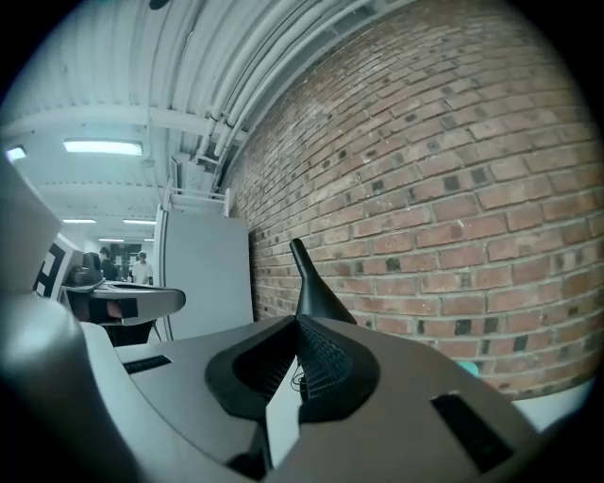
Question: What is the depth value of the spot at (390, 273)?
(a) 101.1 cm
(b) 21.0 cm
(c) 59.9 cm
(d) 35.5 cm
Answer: (d) 35.5 cm

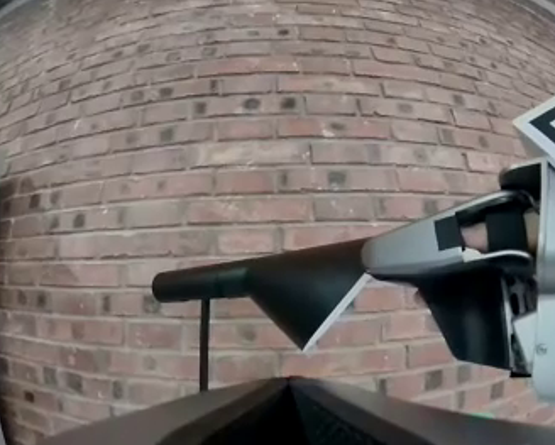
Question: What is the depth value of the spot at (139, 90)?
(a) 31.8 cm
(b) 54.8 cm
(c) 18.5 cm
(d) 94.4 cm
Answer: (b) 54.8 cm

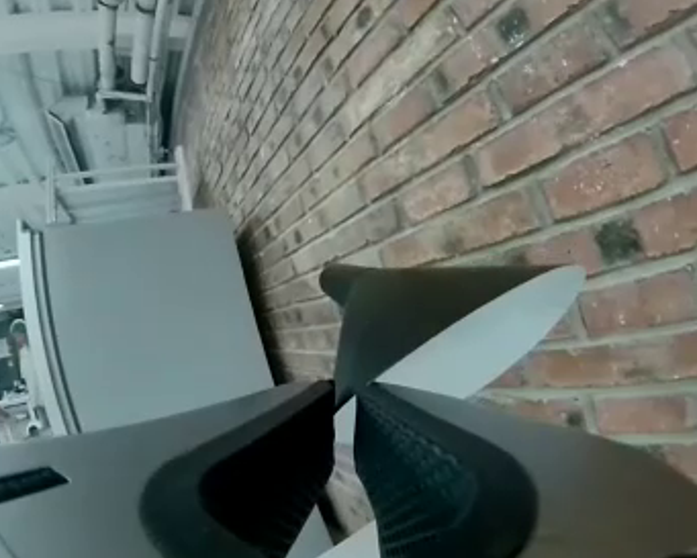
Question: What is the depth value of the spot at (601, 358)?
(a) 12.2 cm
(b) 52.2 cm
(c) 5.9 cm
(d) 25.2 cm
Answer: (d) 25.2 cm

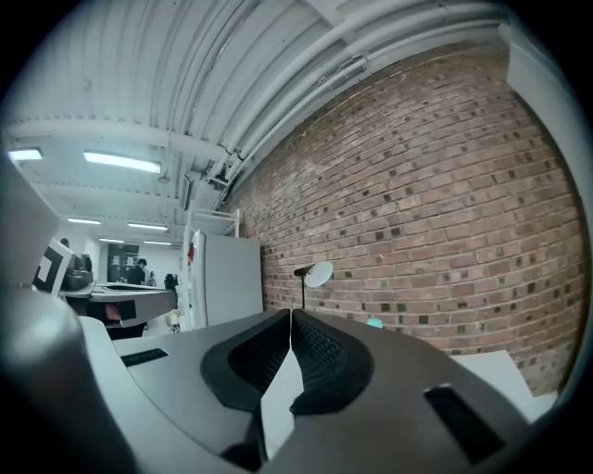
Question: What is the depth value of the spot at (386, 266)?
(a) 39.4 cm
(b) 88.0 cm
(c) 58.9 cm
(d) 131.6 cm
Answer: (c) 58.9 cm

